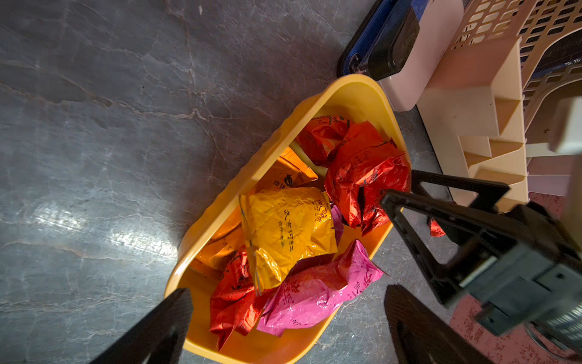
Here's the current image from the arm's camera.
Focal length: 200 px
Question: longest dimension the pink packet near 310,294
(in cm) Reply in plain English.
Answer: It's 11.3 centimetres long.

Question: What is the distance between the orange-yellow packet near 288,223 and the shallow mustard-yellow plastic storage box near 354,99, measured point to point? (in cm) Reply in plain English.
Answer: It comes to 12.9 centimetres.

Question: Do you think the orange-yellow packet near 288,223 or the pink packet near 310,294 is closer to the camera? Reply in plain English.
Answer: The orange-yellow packet is closer to the camera.

